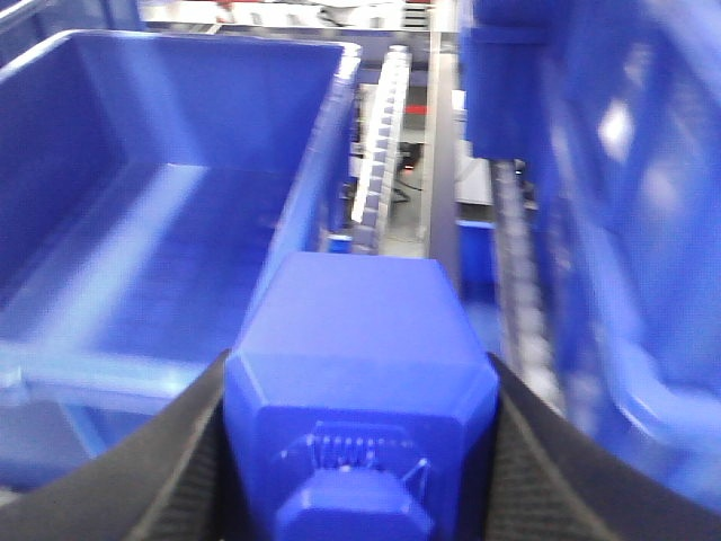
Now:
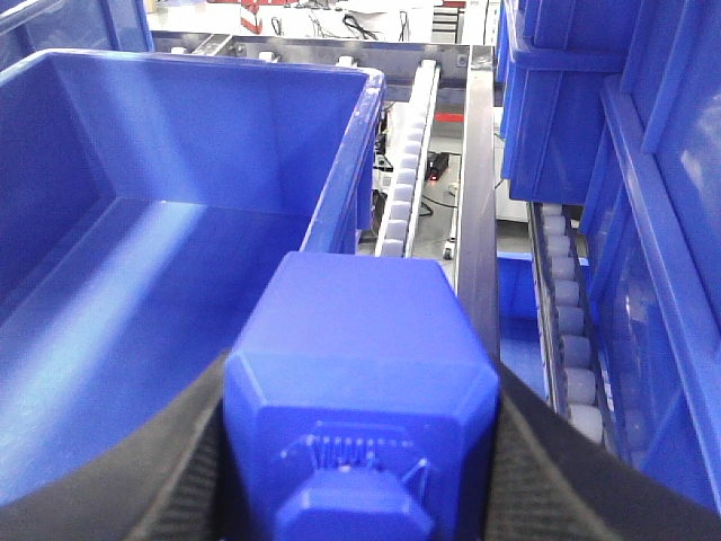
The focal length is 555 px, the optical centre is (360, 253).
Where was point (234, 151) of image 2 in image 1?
[233, 118]
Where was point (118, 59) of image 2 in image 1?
[133, 37]
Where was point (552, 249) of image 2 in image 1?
[504, 196]
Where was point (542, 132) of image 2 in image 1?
[493, 96]
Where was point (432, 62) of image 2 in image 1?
[400, 47]
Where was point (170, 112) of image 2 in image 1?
[177, 84]
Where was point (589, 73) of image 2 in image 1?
[528, 45]
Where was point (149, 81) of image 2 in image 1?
[159, 57]
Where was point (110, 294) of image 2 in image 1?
[133, 238]
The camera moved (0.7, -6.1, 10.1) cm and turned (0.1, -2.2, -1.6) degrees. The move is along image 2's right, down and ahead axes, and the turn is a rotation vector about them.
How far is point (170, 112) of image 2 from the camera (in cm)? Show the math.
In image 1: (177, 84)
Lens distortion: small
Corrected for the turn = (177, 84) rotated by (-0.1, 2.2, 1.6) degrees = (205, 82)
Parallax in x = 205 - 170 = 35 px
Pixels from centre = 205 - 360 = -155 px
Depth = (focal length * move right - pixels from centre * move ahead) / parallax = (555 * 0.7 - (-155) * 10.1) / 35 = (388.5 - (-1565.5)) / 35 = 1954 / 35 = 55.8 cm
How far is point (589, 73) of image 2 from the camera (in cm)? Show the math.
In image 1: (528, 45)
Lens distortion: small
Corrected for the turn = (528, 45) rotated by (-0.1, 2.2, 1.6) degrees = (557, 49)
Parallax in x = 557 - 589 = -32 px
Pixels from centre = 557 - 360 = 197 px
Depth = (focal length * move right - pixels from centre * move ahead) / parallax = (555 * 0.7 - 197 * 10.1) / (-32) = (388.5 - 1989.7) / (-32) = -1601.2 / (-32) = 50.0 cm
